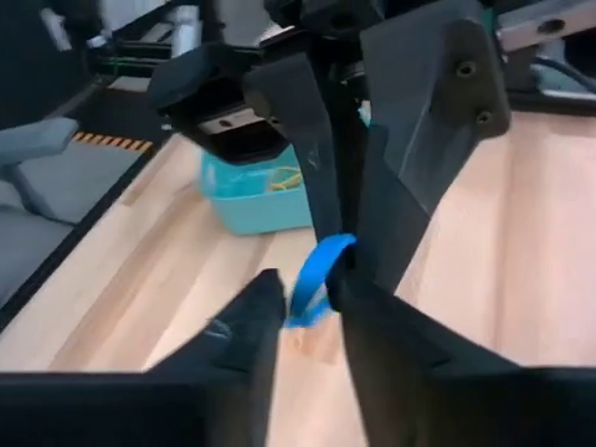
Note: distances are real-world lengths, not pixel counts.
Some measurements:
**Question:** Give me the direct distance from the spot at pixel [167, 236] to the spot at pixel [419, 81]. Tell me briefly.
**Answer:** About 323 mm.

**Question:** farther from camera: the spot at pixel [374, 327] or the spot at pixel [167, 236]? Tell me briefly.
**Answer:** I think the spot at pixel [167, 236].

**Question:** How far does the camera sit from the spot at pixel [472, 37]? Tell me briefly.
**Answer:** 104 mm from the camera.

